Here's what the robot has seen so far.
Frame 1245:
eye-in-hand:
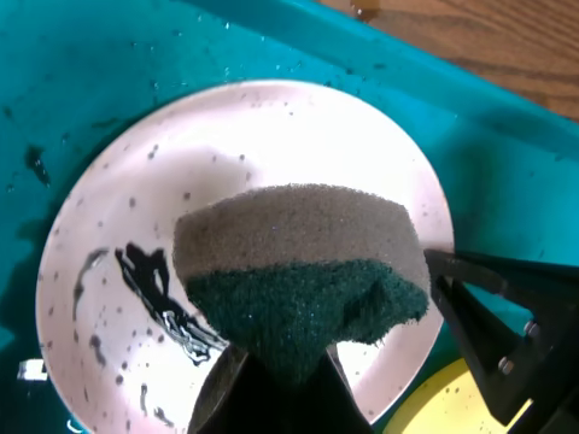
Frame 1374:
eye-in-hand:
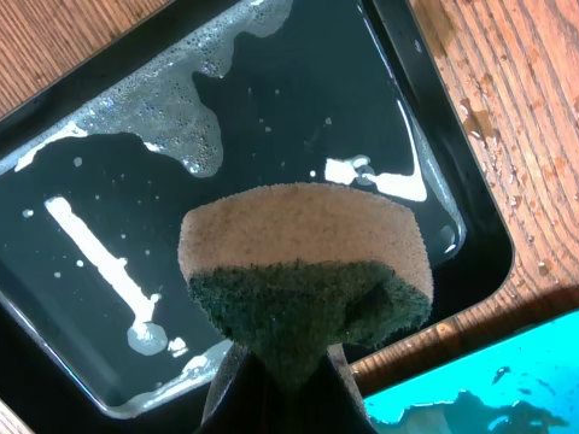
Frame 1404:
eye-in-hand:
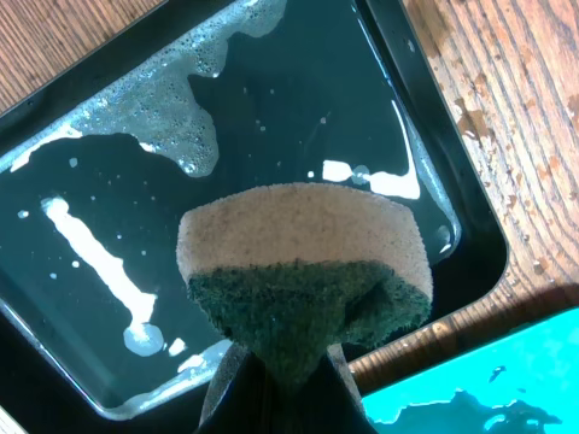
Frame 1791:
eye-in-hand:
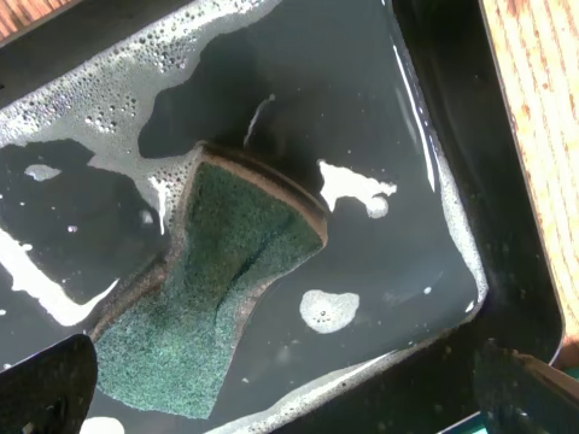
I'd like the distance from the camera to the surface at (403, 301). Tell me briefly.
6.9 inches.
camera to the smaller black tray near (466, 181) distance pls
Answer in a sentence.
I'd say 6.1 inches.
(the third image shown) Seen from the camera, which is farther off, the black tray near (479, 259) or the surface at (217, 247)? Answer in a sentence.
The black tray near (479, 259) is the farther one.
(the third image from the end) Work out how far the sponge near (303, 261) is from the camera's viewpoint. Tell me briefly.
Approximately 2.7 inches.
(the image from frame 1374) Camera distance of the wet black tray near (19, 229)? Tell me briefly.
8.5 inches or so.
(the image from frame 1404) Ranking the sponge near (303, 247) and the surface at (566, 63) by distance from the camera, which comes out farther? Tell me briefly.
The surface at (566, 63).
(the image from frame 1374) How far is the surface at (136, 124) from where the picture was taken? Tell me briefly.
7.8 inches or so.
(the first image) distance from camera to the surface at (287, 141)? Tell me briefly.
Estimated at 6.9 inches.
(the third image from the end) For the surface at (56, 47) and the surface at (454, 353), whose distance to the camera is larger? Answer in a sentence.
That's the surface at (454, 353).
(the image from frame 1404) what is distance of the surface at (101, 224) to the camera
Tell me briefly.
8.4 inches, roughly.
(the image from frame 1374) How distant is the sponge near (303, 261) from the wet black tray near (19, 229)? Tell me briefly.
8.3 inches
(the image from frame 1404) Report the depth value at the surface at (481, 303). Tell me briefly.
Depth: 9.5 inches.
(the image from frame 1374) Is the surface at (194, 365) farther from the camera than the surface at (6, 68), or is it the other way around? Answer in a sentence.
That's the surface at (194, 365).
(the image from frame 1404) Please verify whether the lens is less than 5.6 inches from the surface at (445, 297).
No.
